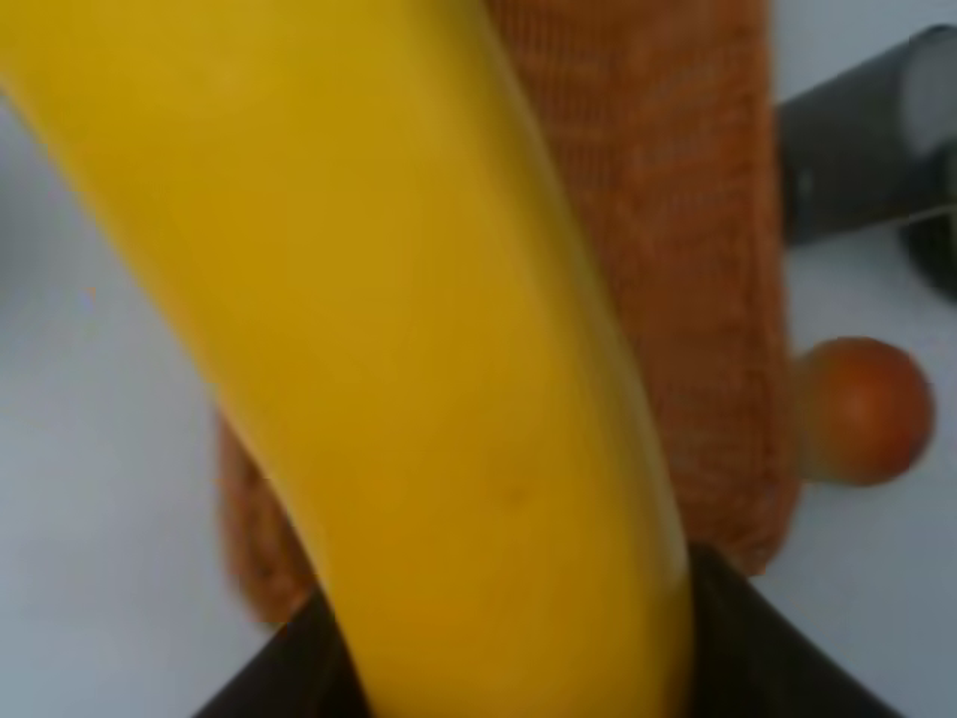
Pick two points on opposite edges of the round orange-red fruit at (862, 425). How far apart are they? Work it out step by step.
True size ≈ 6.2 cm
Endpoints: (862, 337), (862, 485)
Size in the image = 485 - 337 = 148 px
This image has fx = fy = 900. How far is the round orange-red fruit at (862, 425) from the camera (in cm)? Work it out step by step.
Distance from the camera = focal length × true size / size in the image = 900 × 6.2 / 148 = 37.7 cm
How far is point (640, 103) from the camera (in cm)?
33.3
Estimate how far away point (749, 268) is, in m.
0.30
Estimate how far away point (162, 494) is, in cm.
27.4
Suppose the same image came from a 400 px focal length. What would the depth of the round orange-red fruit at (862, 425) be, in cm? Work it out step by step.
Distance from the camera = focal length × true size / size in the image = 400 × 6.2 / 148 = 16.8 cm
